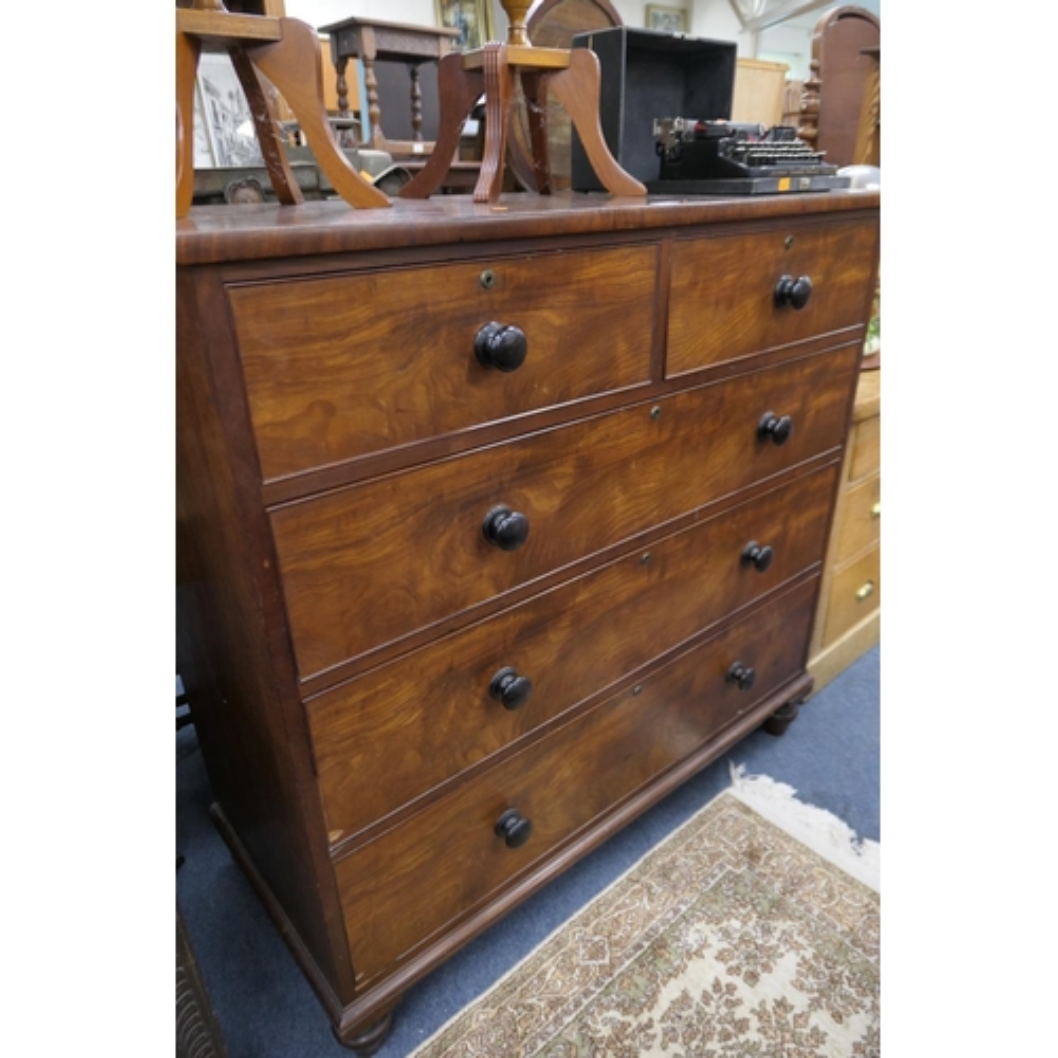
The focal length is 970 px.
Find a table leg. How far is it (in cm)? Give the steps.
Position in the image: (265, 130)
Endpoints: (235, 47), (293, 204)
Apparent size = sqrt((293 - 235)^2 + (204 - 47)^2) = 167 px
Actual size ≈ 24.3 cm
Depth = focal length * actual size / apparent size = 970 * 24.3 / 167 = 141.1 cm
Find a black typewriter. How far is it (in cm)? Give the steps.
Position in the image: (737, 159)
Endpoints: (657, 151), (849, 180)
Apparent size = sqrt((849 - 657)^2 + (180 - 151)^2) = 194 px
Actual size ≈ 34.5 cm
Depth = focal length * actual size / apparent size = 970 * 34.5 / 194 = 172.5 cm
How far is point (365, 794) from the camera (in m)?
1.434
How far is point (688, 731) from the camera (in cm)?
203.6
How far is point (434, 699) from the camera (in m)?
1.464
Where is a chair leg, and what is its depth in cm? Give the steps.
Position in the image: (312, 106)
Endpoints: (280, 20), (362, 208)
Apparent size = sqrt((362 - 280)^2 + (208 - 20)^2) = 205 px
Actual size ≈ 27.4 cm
Depth = focal length * actual size / apparent size = 970 * 27.4 / 205 = 129.6 cm
